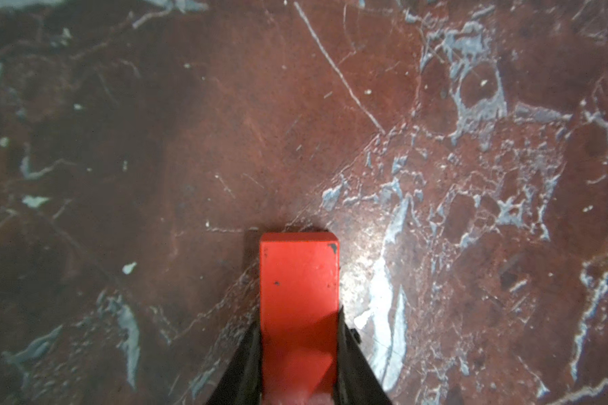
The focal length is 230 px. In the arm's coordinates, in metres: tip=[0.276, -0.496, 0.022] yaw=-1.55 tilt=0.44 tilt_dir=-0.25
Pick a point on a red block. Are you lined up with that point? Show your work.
Red block: at (298, 297)
Spot straight below the gripper: (297, 329)
Gap right in the image ~ -0.002 m
Gap up in the image ~ 0.018 m
Image right, in the arm's axes = (cos(yaw), sin(yaw)) = (cos(-1.55), sin(-1.55)) = (0.021, -1.000)
Image up, in the arm's axes = (-sin(yaw), cos(yaw)) = (1.000, 0.021)
Move = gap right * image right + gap up * image up = -0.002 * (0.021, -1.000) + 0.018 * (1.000, 0.021) = (0.018, 0.002) m
Target = tip + move = (0.276, -0.496) + (0.018, 0.002) = (0.294, -0.494) m
Distance to move = sqrt(0.018**2 + 0.002**2) = 0.018 m
Lined up (within 0.02 m)? 0.018 < 0.02, so yes
